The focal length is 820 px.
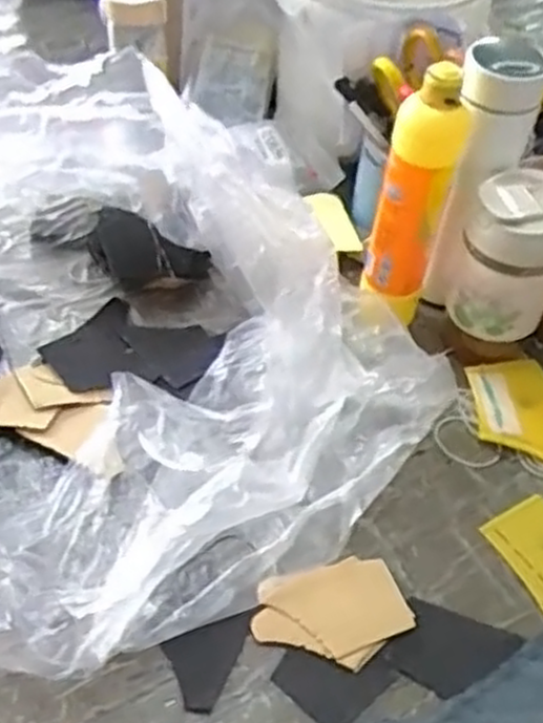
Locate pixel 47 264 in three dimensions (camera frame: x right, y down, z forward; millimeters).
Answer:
(-209, -90, 758)

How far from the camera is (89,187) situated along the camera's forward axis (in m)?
0.640

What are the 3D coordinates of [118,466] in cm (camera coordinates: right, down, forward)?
(-11.1, 7.6, 58.4)

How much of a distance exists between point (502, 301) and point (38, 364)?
0.379 m

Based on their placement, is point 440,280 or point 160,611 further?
point 440,280

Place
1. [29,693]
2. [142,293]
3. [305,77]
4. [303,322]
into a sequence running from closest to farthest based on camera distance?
[29,693]
[303,322]
[142,293]
[305,77]

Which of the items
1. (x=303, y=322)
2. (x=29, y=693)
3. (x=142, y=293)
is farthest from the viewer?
(x=142, y=293)

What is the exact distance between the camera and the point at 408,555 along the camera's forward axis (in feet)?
1.916

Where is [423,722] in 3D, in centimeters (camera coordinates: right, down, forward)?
(9.2, 21.8, 48.9)

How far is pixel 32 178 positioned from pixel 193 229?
135 mm

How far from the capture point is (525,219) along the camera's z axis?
0.620m

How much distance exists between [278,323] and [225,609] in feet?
0.633

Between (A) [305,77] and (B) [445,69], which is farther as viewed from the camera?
(A) [305,77]

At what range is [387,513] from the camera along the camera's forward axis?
1.977ft

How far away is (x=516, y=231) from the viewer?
0.615 meters

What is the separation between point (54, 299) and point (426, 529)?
1.235 feet

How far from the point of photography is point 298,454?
57.7 centimetres

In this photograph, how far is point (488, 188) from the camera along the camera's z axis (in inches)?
24.86

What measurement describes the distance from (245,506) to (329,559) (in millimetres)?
95

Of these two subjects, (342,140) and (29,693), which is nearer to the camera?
(29,693)

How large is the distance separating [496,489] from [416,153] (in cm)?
26.3

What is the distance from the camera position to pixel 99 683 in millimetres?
500

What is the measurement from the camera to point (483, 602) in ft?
1.850
